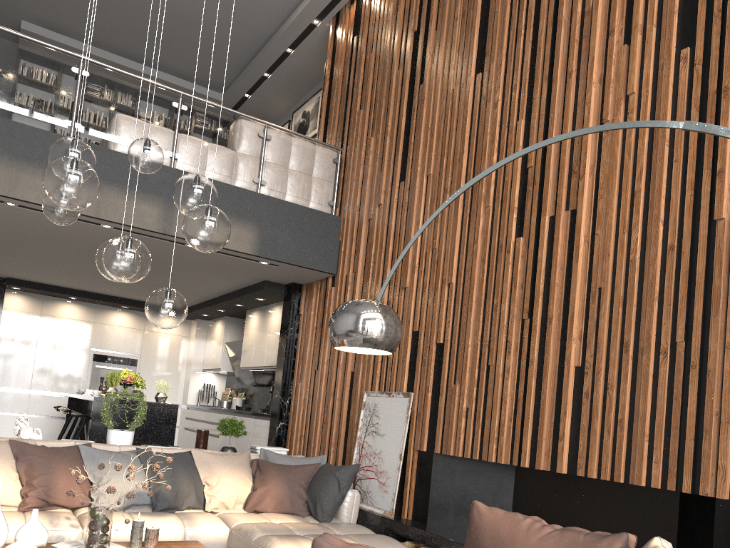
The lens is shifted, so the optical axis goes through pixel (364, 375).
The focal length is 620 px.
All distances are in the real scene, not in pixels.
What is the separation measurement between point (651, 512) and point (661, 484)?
0.60 m

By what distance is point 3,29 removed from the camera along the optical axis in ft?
16.1

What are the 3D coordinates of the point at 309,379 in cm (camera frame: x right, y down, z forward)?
(-59, 5, 665)

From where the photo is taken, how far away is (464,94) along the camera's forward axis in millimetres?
4924

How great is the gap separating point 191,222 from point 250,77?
260 inches

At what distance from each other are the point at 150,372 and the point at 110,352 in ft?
2.22

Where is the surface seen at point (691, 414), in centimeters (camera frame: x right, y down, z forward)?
(159, 19, 304)

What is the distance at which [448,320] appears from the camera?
4.74 metres

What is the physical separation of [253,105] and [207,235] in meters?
7.29

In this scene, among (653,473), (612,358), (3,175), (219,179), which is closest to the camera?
(653,473)

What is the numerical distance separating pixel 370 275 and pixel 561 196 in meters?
2.24

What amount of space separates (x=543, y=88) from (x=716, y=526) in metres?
2.94

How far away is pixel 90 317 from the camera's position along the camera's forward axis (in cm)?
955

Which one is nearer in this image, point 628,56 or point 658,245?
point 658,245

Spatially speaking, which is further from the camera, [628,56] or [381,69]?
[381,69]

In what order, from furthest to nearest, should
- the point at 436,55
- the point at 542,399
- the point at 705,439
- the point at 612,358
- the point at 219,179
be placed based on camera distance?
the point at 219,179 → the point at 436,55 → the point at 542,399 → the point at 612,358 → the point at 705,439

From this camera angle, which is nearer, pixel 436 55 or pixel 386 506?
pixel 386 506

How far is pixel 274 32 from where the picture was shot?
791cm

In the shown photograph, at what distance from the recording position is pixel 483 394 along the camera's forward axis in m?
4.33

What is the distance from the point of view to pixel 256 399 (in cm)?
914

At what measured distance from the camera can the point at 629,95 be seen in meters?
3.58

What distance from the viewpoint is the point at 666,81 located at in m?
3.38

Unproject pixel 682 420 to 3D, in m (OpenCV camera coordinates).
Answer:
(1.58, 0.22, 3.10)
